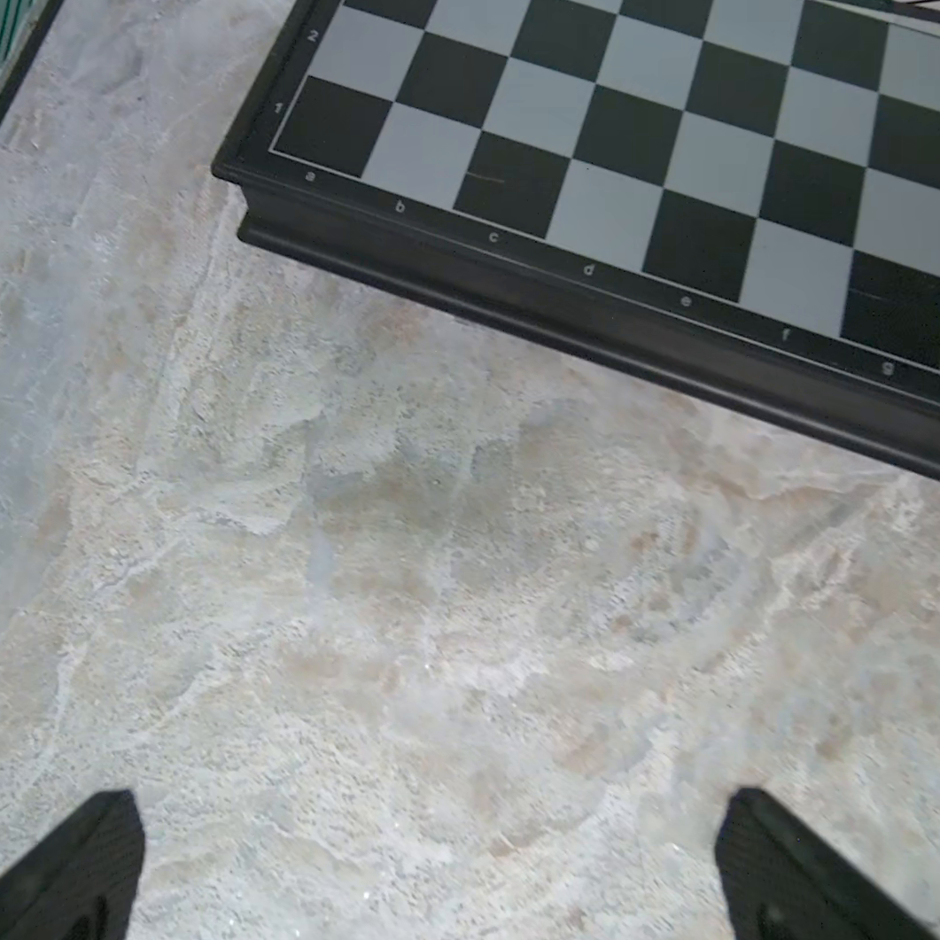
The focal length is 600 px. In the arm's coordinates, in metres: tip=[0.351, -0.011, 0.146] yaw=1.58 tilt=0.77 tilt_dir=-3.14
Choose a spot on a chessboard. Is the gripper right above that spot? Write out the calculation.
Chessboard: at (689, 147)
Spot straight below the gripper: (422, 737)
Gap right in the picture ~ 0.114 m
Gap up in the picture ~ 0.222 m
Picture right, in the arm's axes = (cos(yaw), sin(yaw)) = (cos(1.58), sin(1.58)) = (-0.009, 1.000)
Picture up, in the arm's axes = (-sin(yaw), cos(yaw)) = (-1.000, -0.009)
Move = gap right * picture right + gap up * picture up = 0.114 * (-0.009, 1.000) + 0.222 * (-1.000, -0.009) = (-0.223, 0.112) m
Target = tip + move = (0.351, -0.011) + (-0.223, 0.112) = (0.128, 0.101) m
Distance to move = sqrt((-0.223)**2 + 0.112**2) = 0.250 m
Lined up (within 0.02 m)? 0.250 >= 0.02, so no
